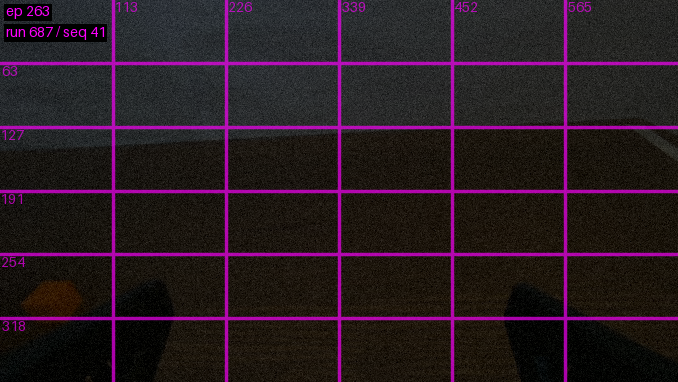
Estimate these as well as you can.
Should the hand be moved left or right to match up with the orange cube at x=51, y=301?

Hmm, left.

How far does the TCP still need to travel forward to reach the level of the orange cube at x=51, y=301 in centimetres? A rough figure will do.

Roughly 14 cm ahead of the tips.

